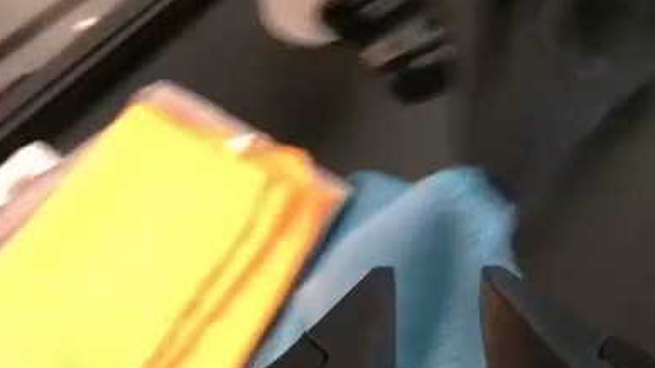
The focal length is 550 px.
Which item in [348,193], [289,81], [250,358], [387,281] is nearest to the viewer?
[387,281]

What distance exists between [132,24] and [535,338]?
467mm

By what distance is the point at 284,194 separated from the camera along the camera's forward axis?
1.160ft

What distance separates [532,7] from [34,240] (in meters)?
0.327

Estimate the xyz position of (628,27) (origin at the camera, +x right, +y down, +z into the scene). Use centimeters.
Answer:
(7.2, -3.8, 12.4)

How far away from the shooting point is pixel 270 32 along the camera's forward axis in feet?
1.578

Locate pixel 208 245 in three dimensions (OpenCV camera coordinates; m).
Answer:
(-0.072, 0.038, 0.343)

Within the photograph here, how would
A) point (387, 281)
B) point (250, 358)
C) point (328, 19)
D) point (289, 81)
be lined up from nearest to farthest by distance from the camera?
point (387, 281) < point (328, 19) < point (250, 358) < point (289, 81)

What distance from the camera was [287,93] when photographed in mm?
443

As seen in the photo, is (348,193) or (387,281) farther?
(348,193)

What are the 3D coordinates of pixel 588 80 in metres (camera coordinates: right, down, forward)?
(0.059, -0.024, 0.118)

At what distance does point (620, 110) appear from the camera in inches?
16.65

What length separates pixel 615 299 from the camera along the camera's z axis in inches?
13.25

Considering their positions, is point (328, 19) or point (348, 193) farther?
point (348, 193)

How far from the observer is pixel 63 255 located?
0.343m

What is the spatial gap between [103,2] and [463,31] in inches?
75.32

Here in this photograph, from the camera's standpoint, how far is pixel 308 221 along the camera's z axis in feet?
1.150

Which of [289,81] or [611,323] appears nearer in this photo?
[611,323]

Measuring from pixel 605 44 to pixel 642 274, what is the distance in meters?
0.285

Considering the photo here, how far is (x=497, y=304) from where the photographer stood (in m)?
0.087

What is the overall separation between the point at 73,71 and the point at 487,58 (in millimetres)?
400

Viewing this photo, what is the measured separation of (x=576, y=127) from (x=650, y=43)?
0.033m

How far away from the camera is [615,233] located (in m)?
0.363
